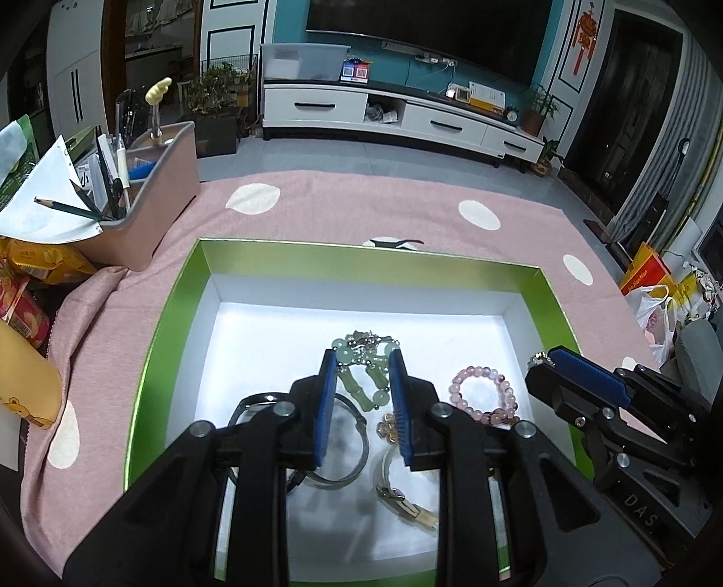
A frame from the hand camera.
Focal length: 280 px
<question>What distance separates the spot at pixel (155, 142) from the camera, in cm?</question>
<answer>Its depth is about 22 cm.</answer>
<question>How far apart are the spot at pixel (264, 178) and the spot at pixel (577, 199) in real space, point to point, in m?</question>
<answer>Close to 2.79 m.</answer>
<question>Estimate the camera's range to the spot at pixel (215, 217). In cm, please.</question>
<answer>Approximately 29 cm.</answer>
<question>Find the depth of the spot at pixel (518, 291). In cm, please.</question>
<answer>I'd estimate 23 cm.</answer>
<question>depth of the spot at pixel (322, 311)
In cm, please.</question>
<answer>Approximately 23 cm.</answer>
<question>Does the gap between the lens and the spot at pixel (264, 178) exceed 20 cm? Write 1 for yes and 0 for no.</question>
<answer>1</answer>
